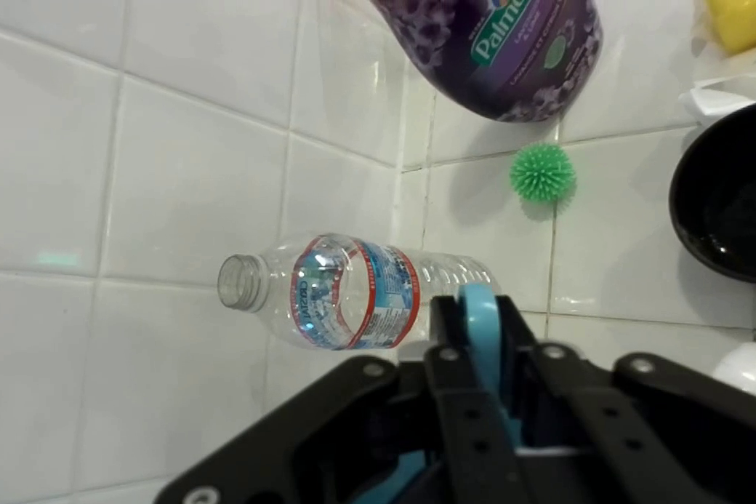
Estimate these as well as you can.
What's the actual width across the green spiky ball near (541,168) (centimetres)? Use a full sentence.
In reality, the green spiky ball near (541,168) is 3.9 cm wide.
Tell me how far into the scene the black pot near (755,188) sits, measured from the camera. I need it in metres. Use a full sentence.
The black pot near (755,188) has a depth from the camera of 0.264 m.
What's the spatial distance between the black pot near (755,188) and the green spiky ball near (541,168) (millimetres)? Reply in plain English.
Straight-line distance, the black pot near (755,188) to the green spiky ball near (541,168): 110 mm.
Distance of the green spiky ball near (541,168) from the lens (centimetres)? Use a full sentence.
The green spiky ball near (541,168) is at a depth of 32.9 cm.
